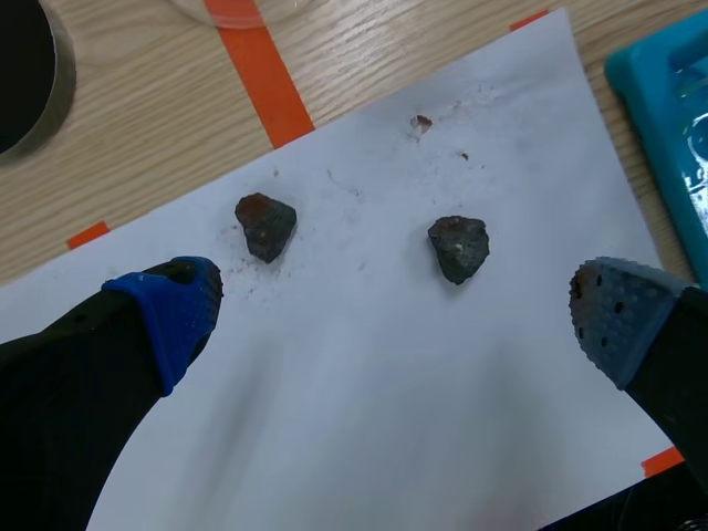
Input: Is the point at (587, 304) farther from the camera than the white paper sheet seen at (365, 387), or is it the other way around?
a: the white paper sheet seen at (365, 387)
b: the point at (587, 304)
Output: a
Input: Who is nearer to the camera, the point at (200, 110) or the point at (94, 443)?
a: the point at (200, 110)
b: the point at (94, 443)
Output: b
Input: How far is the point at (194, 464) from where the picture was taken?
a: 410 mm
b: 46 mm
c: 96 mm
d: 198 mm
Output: d
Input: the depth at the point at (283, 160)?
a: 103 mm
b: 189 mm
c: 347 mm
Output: b
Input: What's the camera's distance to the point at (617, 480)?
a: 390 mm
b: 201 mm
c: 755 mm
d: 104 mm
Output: b
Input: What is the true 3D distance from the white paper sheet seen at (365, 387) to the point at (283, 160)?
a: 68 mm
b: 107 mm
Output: b
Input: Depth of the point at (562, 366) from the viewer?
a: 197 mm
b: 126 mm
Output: a
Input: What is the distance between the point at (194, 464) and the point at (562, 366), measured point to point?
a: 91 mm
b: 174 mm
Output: b
